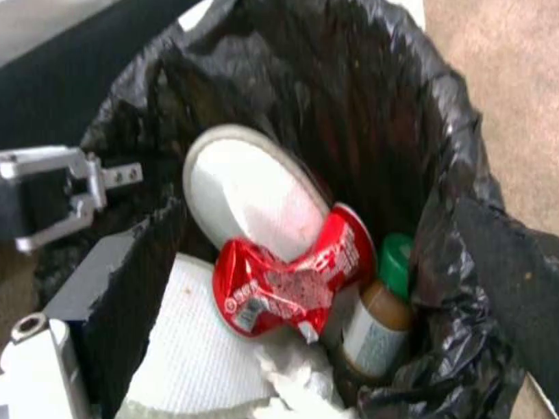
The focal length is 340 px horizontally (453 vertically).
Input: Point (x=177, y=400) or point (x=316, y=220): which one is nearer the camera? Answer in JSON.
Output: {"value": "point (x=177, y=400)"}
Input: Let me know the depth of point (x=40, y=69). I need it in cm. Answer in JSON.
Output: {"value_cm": 40}
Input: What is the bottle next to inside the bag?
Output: The bottle is next to the crushed can.
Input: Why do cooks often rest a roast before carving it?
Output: To keep its juices in
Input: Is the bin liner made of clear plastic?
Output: No, the liner is black.
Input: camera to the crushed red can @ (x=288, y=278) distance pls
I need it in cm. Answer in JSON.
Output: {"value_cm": 26}
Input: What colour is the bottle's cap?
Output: Green
